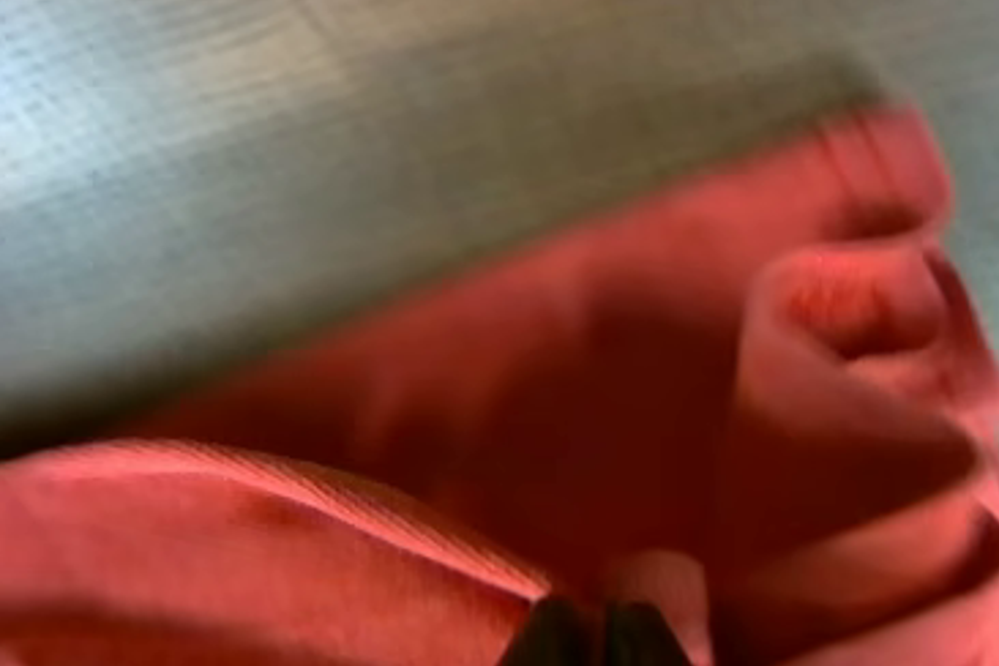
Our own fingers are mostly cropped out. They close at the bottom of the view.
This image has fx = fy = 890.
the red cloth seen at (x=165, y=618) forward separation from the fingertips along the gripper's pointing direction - 0.078 m
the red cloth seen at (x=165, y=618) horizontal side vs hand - left
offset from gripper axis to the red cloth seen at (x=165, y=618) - 0.100 m left, 0.072 m down
